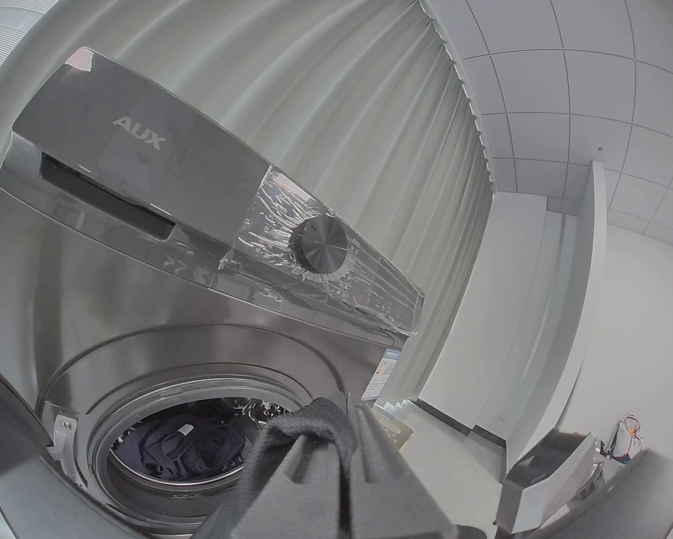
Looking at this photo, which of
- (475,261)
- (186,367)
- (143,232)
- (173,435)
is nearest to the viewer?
(143,232)

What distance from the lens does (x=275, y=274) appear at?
19.8 centimetres

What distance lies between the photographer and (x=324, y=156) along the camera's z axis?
0.803 meters

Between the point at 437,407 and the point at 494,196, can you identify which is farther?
the point at 494,196

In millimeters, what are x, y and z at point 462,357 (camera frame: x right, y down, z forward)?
(1368, 940, 2073)

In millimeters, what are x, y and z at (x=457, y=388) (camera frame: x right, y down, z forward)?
(1303, 1266, 1983)

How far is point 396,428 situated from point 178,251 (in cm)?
106.5

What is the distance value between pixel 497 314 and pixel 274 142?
8.347 feet

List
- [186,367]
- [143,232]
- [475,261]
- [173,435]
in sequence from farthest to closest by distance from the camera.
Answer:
[475,261] → [173,435] → [186,367] → [143,232]

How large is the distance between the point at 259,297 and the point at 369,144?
3.204ft

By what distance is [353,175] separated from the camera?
0.914 metres

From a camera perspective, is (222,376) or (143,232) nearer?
(143,232)

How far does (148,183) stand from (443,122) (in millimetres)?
1809

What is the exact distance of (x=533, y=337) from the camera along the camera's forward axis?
5.827 feet

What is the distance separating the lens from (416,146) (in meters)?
1.163

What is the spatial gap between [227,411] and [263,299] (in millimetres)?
523

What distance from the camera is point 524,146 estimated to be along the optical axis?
5.462 feet

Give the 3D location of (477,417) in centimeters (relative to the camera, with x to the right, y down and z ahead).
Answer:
(147.8, 152.7, 175.5)

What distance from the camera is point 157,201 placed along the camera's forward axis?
0.402 feet

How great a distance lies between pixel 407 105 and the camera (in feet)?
3.420

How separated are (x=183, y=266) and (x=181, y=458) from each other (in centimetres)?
48.8

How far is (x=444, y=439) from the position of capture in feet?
4.940

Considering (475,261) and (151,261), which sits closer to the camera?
(151,261)
